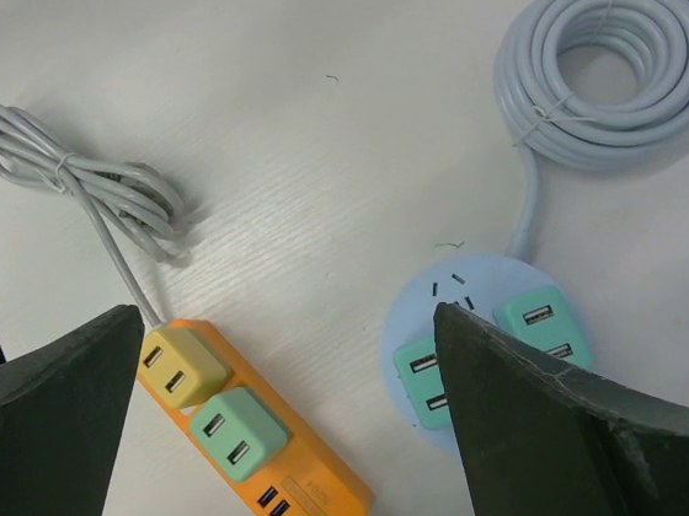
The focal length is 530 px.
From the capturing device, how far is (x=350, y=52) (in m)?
0.356

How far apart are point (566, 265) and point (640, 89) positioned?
11.1 cm

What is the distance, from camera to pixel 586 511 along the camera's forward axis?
7.7cm

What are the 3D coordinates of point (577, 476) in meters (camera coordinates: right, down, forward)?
(0.033, 0.031, 0.079)

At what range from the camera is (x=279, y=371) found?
33.2 centimetres

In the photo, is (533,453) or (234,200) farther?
(234,200)

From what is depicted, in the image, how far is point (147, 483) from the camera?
1.095 ft

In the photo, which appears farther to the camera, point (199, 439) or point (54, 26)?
point (54, 26)

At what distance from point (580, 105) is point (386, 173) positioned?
112mm

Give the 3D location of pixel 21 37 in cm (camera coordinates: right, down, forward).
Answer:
(-26.3, -18.0, 40.4)

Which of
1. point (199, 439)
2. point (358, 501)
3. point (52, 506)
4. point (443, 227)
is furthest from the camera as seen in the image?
point (443, 227)

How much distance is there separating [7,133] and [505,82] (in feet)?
1.076

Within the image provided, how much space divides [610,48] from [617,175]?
76mm

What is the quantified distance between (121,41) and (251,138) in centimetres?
13.9

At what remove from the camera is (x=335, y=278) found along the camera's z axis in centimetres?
33.6

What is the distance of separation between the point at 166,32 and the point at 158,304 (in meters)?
0.202

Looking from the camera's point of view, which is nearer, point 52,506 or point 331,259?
point 52,506

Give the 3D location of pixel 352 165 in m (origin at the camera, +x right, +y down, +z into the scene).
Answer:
(0.004, -0.060, 0.344)

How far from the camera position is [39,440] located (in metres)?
0.086

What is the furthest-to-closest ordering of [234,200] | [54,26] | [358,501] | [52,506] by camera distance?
1. [54,26]
2. [234,200]
3. [358,501]
4. [52,506]

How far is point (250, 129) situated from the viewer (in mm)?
360

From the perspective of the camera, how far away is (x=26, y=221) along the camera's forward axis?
0.378 metres

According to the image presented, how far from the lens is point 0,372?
0.090m
